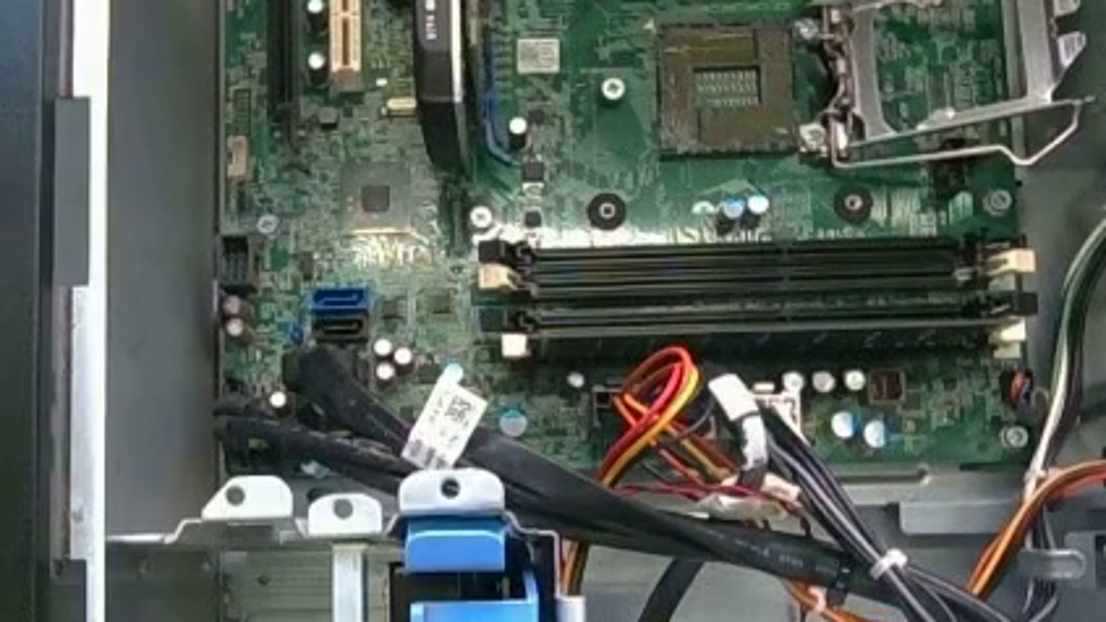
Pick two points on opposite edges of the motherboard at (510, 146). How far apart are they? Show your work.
Real size: about 23.4 cm
Edge pixels: (223, 144), (1016, 150)
Size in the image = sqrt((1016 - 223)^2 + (150 - 144)^2) = 793 px
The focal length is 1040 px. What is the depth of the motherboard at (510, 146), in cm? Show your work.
Depth = focal length * real size / size in the image = 1040 * 23.4 / 793 = 30.7 cm
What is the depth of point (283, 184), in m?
0.32
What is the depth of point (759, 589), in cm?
32.4
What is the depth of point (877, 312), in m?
0.30
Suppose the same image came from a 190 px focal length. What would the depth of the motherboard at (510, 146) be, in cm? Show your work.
Depth = focal length * real size / size in the image = 190 * 23.4 / 793 = 5.6 cm
